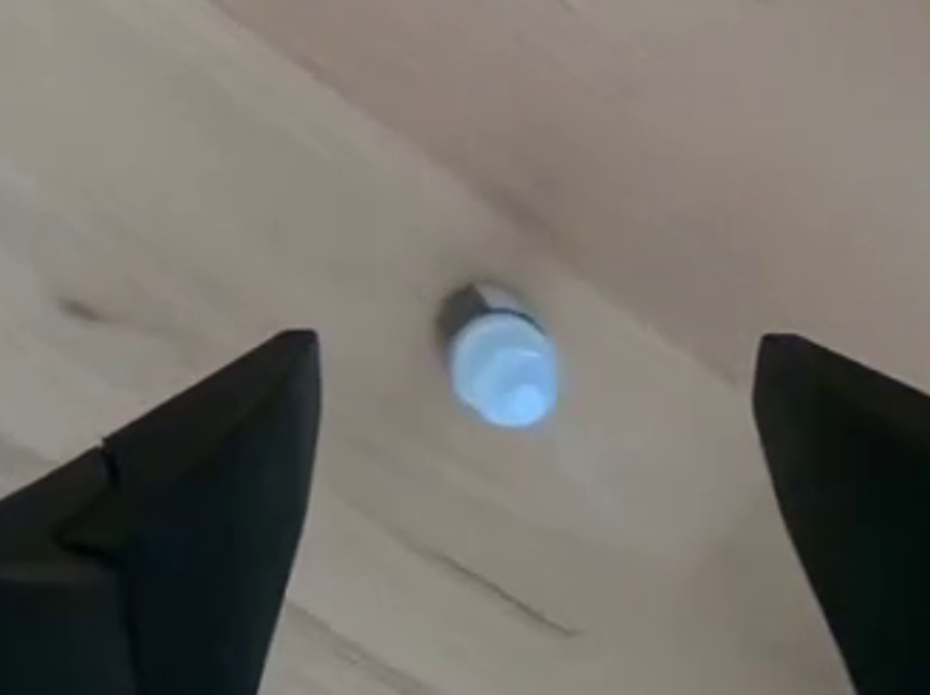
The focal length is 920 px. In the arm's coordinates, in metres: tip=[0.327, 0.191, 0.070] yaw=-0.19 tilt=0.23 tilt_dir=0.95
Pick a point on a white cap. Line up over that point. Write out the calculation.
White cap: at (501, 354)
Going straight down, the gripper lands at: (475, 251)
Error right in the picture ≈ 0.001 m
Error up in the picture ≈ -0.011 m
Picture right, in the arm's axes = (cos(yaw), sin(yaw)) = (cos(-0.19), sin(-0.19)) = (0.982, -0.189)
Picture up, in the arm's axes = (-sin(yaw), cos(yaw)) = (0.189, 0.982)
Move = error right × picture right + error up × picture up = 0.001 × (0.982, -0.189) + (-0.011) × (0.189, 0.982) = (-0.001, -0.011) m
New position = tip + move = (0.327, 0.191) + (-0.001, -0.011) = (0.326, 0.180) m
Length of the move = √((-0.001)² + (-0.011)²) = 0.011 m
Lined up already (within 0.02 m)? 0.011 < 0.02, so yes
